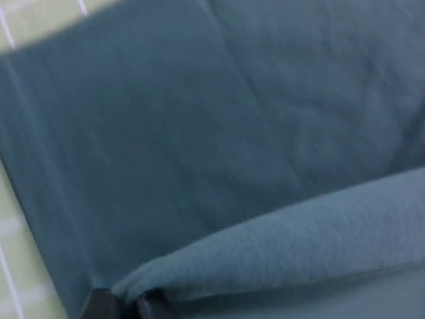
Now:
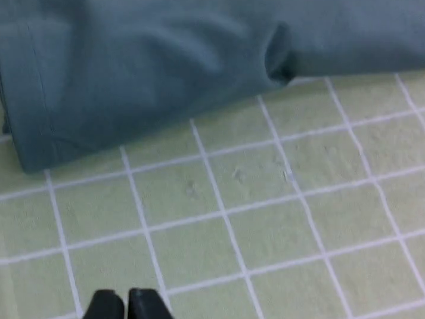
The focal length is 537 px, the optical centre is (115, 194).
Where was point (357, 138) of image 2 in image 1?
out of view
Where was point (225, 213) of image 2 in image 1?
out of view
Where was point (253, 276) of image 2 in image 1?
out of view
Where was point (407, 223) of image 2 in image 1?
out of view
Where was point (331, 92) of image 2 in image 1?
out of view
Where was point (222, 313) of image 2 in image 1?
out of view
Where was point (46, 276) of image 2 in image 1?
out of view
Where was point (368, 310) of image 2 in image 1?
out of view
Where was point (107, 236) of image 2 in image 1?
out of view
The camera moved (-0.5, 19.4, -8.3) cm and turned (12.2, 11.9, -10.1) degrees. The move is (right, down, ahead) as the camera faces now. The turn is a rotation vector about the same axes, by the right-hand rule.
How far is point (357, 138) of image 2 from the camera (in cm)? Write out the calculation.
Match in image 1: out of view, so can't triangulate
Depth ~ 34.3 cm
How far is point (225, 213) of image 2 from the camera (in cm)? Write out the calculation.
Match in image 1: out of view, so can't triangulate
Depth ~ 31.8 cm
